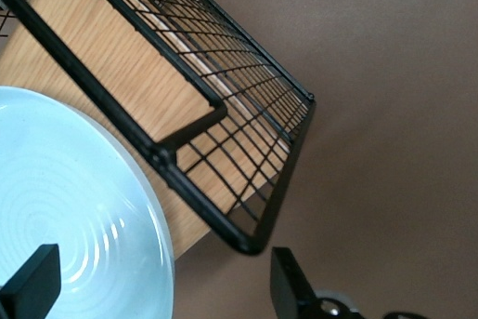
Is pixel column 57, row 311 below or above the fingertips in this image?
below
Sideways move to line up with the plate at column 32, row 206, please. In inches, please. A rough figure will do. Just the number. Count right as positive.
-3
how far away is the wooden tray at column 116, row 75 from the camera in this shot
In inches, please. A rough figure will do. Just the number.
7
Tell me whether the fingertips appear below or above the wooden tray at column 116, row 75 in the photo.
below
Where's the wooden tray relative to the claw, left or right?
left
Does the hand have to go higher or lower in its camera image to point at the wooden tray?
up
